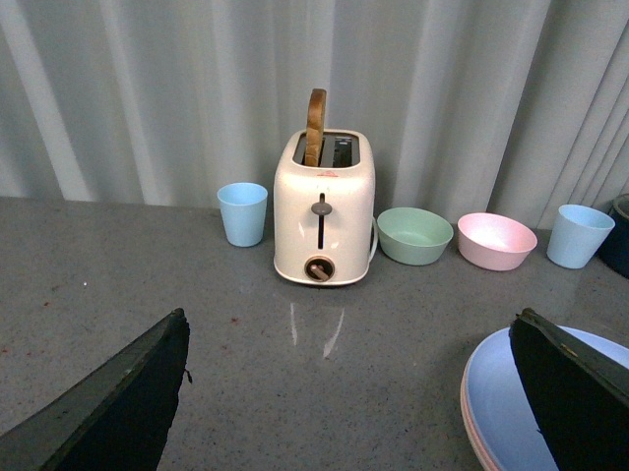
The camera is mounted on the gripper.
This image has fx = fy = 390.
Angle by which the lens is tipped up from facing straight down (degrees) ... 59
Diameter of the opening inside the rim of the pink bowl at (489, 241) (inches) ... 4
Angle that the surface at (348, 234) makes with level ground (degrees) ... 89
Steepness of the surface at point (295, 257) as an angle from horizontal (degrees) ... 89
